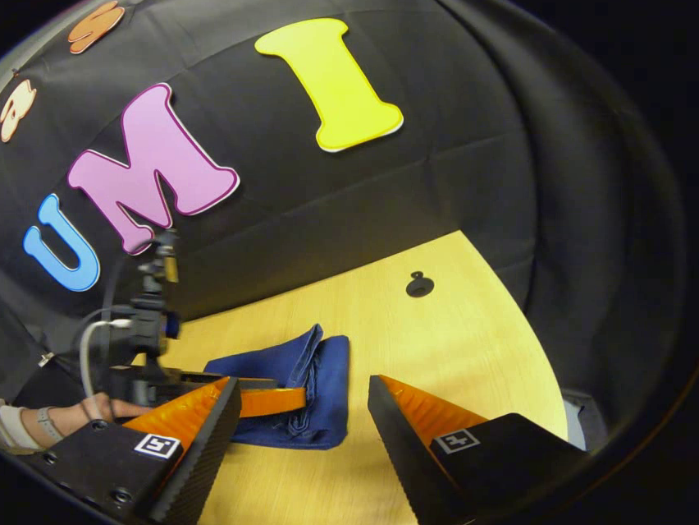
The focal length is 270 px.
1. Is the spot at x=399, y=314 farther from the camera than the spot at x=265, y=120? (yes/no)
Yes.
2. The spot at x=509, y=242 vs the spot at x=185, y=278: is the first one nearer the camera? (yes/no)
No.
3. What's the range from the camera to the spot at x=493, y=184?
About 20.7 inches.
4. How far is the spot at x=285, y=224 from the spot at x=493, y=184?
About 19.1 inches.
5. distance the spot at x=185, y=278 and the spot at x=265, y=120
About 17.4 inches.
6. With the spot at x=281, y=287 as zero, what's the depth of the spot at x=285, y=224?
About -4.3 inches.
